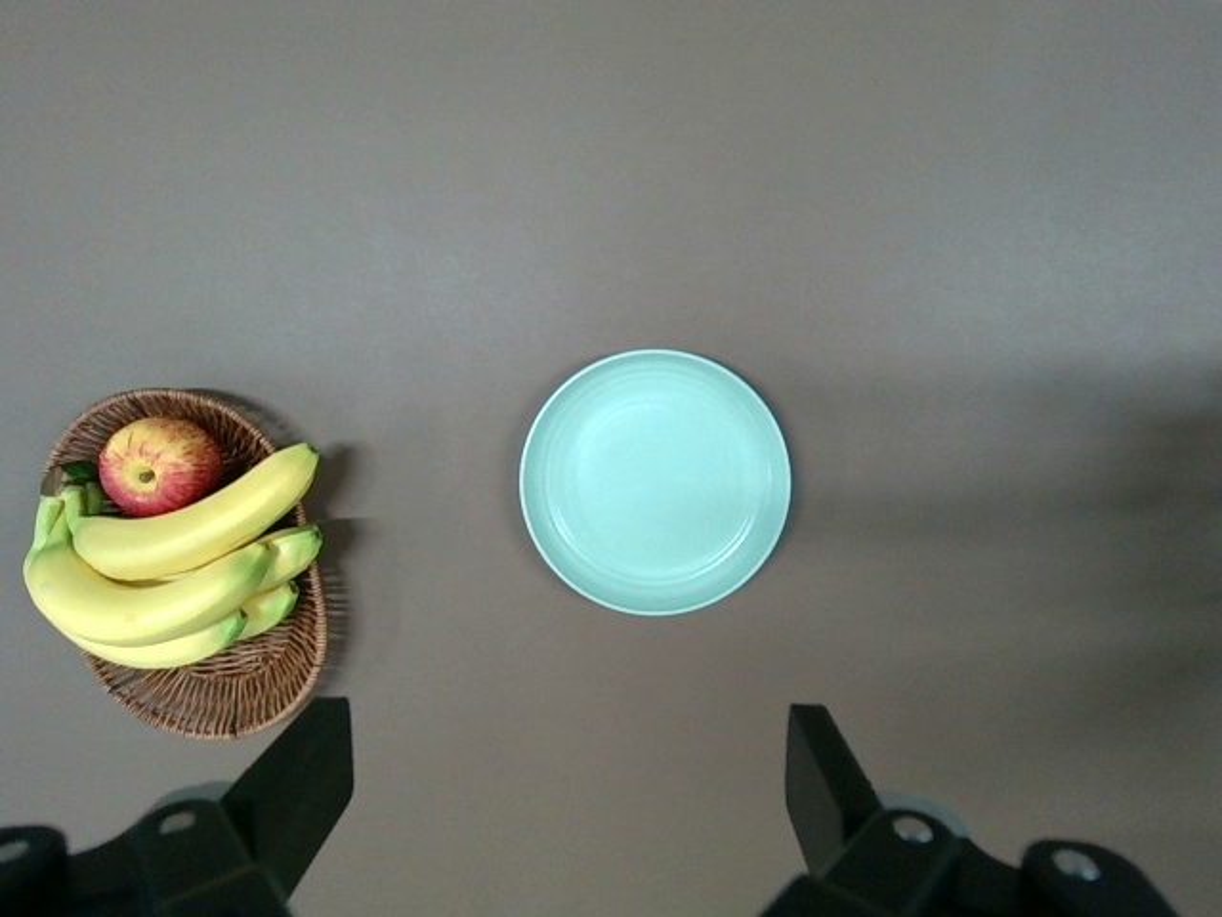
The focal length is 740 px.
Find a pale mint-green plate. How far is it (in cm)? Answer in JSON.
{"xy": [653, 480], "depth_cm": 56.3}
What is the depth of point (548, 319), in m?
0.551
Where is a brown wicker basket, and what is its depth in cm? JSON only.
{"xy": [212, 690], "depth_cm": 59.9}
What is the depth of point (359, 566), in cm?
59.0
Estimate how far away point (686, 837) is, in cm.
61.9
